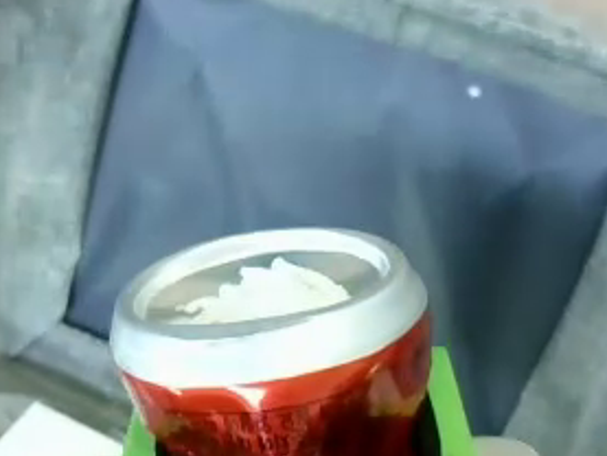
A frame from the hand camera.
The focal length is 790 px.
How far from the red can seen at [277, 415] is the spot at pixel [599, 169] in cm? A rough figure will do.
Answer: 22
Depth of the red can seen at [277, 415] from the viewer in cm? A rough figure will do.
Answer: 11
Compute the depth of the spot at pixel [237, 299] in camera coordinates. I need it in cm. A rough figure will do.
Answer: 13
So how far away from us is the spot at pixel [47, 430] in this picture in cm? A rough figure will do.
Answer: 31
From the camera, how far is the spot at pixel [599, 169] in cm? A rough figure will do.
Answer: 29
